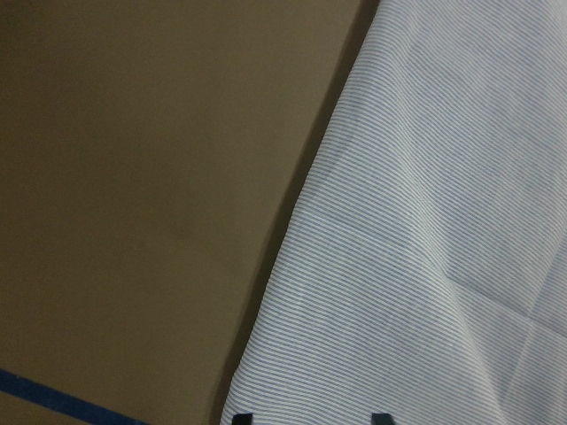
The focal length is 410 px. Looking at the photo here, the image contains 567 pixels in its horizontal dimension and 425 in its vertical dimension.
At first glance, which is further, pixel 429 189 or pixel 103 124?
pixel 429 189

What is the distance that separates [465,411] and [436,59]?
0.807 feet

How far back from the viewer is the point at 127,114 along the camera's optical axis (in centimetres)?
22.4

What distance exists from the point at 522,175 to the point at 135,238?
0.903 feet

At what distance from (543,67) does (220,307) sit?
11.56 inches

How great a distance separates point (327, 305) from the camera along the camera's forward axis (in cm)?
26.1

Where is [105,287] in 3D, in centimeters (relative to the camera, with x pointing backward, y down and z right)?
(-22.5, 4.0, -9.7)

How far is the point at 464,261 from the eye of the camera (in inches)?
11.65

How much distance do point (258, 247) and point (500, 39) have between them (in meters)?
0.23

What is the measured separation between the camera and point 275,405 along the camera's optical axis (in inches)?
9.96

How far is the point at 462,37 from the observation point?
0.29 meters

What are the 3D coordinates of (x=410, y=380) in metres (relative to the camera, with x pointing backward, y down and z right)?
(-0.277, 0.111, 0.085)

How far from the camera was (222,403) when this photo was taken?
0.25 meters

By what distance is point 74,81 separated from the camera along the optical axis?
216mm

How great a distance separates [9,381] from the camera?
21.2 cm

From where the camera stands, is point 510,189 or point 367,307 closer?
point 367,307

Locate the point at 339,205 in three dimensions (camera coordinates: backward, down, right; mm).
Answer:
(-260, -6, 35)

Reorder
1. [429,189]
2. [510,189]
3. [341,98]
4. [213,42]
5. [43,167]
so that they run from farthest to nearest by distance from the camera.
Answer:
[510,189]
[429,189]
[341,98]
[213,42]
[43,167]

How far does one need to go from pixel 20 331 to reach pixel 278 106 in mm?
188

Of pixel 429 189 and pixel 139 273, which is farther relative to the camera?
pixel 429 189

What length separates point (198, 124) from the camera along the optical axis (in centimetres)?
23.6

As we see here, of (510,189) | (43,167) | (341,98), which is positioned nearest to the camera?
(43,167)

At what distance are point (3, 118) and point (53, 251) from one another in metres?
0.07
